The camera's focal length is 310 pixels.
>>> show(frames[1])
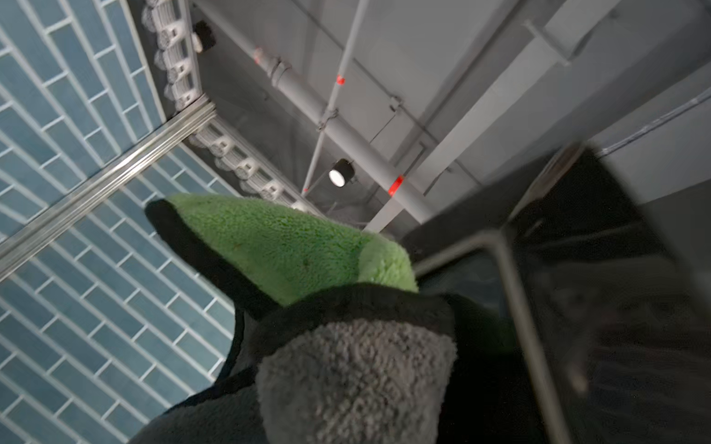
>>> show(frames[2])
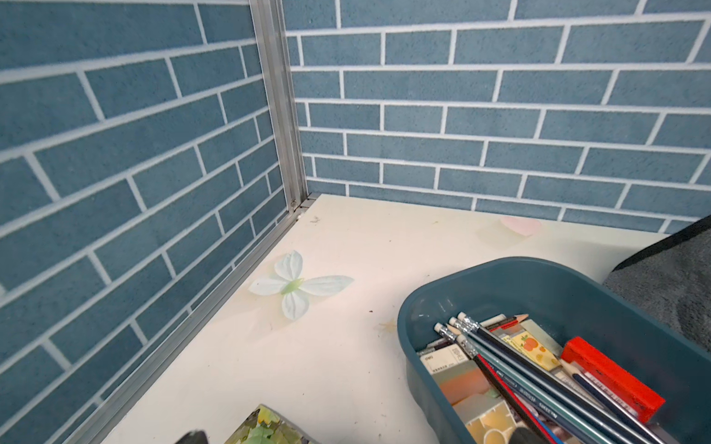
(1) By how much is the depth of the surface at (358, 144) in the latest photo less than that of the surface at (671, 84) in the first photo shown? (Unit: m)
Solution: 1.2 meters.
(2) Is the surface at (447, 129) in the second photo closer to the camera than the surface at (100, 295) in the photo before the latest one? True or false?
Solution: True.
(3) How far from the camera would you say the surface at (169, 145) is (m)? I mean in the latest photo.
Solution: 0.3 meters.
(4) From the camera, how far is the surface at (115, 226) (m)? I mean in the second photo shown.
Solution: 0.3 meters.
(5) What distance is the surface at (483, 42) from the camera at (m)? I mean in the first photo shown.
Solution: 2.1 meters.
